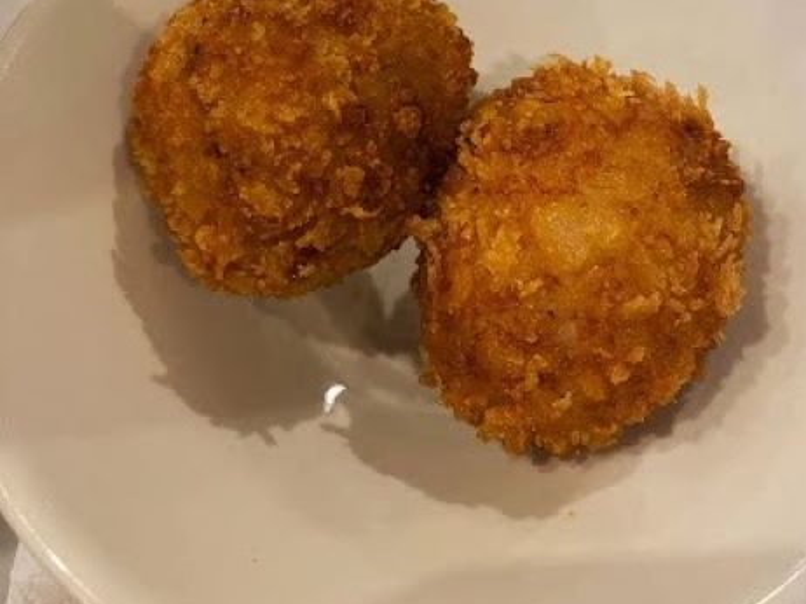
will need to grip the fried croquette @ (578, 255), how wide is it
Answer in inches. 1.6 inches
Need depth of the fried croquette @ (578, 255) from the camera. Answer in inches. 10.3 inches
